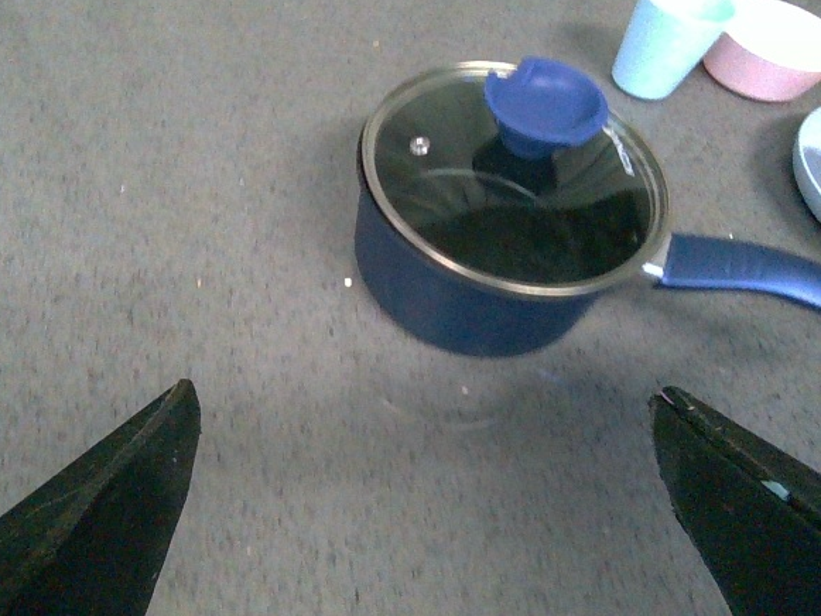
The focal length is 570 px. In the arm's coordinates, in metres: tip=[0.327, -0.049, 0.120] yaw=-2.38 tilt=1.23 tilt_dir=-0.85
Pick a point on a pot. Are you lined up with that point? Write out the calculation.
Pot: pixel (505, 284)
Spot straight below the gripper: (333, 614)
Error right in the image: about 0.065 m
Error up in the image: about 0.118 m
Image right, in the arm's axes = (cos(yaw), sin(yaw)) = (cos(-2.38), sin(-2.38)) = (-0.724, -0.690)
Image up, in the arm's axes = (-sin(yaw), cos(yaw)) = (0.690, -0.724)
Move = error right * image right + error up * image up = 0.065 * (-0.724, -0.690) + 0.118 * (0.690, -0.724) = (0.034, -0.130) m
Target = tip + move = (0.327, -0.049) + (0.034, -0.130) = (0.361, -0.179) m
Length of the move = sqrt(0.034^2 + (-0.130)^2) = 0.134 m
Lined up (within 0.02 m)? 0.134 >= 0.02, so no
